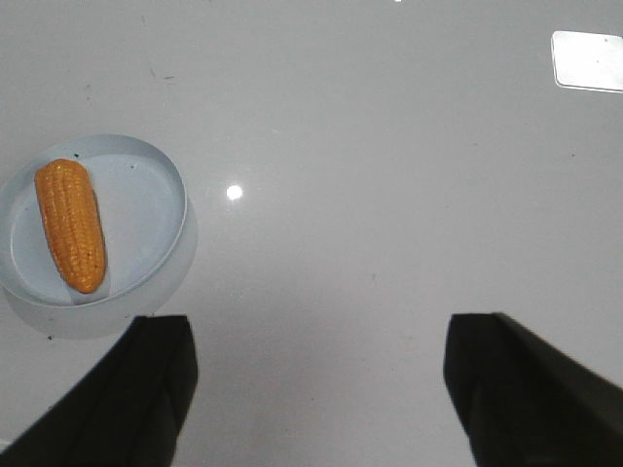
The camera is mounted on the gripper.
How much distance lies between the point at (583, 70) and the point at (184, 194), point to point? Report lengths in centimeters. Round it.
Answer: 47
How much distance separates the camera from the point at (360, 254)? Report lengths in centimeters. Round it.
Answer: 45
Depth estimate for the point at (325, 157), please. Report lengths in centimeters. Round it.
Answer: 50
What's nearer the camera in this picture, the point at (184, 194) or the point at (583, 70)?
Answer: point at (184, 194)
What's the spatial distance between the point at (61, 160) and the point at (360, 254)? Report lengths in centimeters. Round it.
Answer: 30
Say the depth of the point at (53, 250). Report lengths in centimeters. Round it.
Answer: 42
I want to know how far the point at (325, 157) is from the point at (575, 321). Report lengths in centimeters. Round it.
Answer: 28
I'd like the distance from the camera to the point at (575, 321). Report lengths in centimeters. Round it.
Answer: 42
